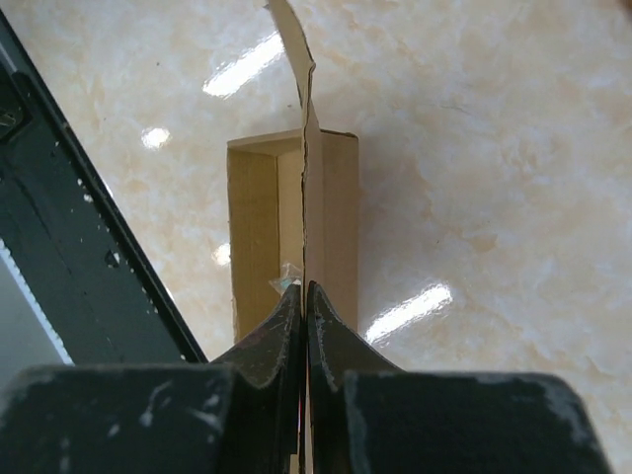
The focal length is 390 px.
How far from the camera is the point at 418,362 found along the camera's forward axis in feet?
1.120

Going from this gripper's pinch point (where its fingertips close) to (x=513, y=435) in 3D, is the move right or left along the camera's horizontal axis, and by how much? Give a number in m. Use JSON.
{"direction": "right", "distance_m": 0.019}

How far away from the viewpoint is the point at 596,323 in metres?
0.309

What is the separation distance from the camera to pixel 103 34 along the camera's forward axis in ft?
1.184

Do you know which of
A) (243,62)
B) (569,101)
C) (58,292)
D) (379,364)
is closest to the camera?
(379,364)

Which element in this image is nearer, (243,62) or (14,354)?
(243,62)

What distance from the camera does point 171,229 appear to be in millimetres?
372

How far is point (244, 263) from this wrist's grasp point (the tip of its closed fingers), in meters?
0.180

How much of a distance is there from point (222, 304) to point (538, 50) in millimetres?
342

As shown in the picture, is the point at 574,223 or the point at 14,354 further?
the point at 14,354

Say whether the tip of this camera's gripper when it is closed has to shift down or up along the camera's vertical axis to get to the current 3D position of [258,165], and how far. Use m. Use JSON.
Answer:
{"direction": "up", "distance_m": 0.082}

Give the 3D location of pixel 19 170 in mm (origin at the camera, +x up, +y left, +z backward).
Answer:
(72, 303, -391)

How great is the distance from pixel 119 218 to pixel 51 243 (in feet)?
0.245

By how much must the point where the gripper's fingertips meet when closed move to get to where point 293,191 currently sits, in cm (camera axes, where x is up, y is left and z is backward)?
(6.2, 1.5, -18.1)

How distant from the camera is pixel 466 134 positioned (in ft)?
1.022

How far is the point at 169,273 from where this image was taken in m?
0.378

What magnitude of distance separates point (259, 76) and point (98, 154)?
7.06 inches

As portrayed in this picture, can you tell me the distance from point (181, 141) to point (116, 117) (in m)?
0.072

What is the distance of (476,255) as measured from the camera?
0.321 m

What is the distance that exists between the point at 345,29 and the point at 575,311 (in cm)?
29.9

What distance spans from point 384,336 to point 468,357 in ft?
0.241

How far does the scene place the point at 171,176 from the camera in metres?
0.365

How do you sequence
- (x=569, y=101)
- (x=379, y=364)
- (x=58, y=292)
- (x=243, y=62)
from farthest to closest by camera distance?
(x=58, y=292)
(x=243, y=62)
(x=569, y=101)
(x=379, y=364)

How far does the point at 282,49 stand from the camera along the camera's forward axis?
33.0cm

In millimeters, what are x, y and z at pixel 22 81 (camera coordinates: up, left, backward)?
(159, 293, -382)

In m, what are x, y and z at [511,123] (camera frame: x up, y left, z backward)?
(0.092, -0.155, -0.304)

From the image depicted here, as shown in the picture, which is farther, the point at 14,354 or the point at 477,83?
the point at 14,354
